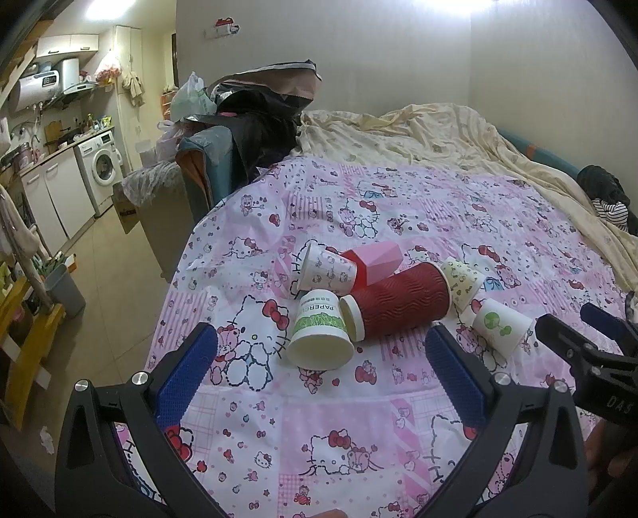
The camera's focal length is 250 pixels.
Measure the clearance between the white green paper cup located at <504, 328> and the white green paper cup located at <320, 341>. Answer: 18.0 cm
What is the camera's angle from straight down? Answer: 49 deg
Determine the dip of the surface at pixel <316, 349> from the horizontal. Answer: 76 deg
